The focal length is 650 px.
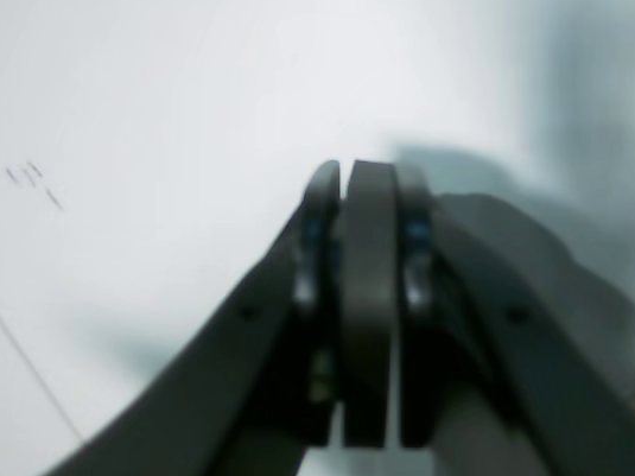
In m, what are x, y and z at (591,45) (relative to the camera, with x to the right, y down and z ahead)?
(0.054, -0.038, 0.124)

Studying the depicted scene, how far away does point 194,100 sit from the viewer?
0.520 ft

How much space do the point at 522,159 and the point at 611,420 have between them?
0.077 meters

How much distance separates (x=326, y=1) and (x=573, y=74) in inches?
2.15

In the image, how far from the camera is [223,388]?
7.3cm

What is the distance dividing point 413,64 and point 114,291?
0.096 metres

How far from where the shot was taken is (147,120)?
0.537 feet

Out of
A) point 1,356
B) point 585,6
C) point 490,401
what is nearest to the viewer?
point 490,401

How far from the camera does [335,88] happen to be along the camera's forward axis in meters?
0.145

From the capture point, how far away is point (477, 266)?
0.295 ft

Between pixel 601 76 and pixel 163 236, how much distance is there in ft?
0.353

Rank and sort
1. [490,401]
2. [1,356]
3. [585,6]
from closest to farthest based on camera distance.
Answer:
[490,401]
[585,6]
[1,356]

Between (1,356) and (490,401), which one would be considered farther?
(1,356)

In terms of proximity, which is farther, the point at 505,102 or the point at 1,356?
the point at 1,356

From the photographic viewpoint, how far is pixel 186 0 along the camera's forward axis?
156 millimetres

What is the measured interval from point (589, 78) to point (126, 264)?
0.119 meters

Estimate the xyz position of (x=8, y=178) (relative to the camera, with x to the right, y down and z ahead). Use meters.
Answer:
(-0.081, -0.015, 0.181)

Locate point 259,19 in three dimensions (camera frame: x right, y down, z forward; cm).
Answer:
(-1.2, -4.9, 15.0)

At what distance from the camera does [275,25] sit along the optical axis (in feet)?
0.487

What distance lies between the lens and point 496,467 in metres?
0.072

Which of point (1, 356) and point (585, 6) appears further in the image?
point (1, 356)

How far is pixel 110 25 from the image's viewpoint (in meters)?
0.163

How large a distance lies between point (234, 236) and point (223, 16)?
51 millimetres
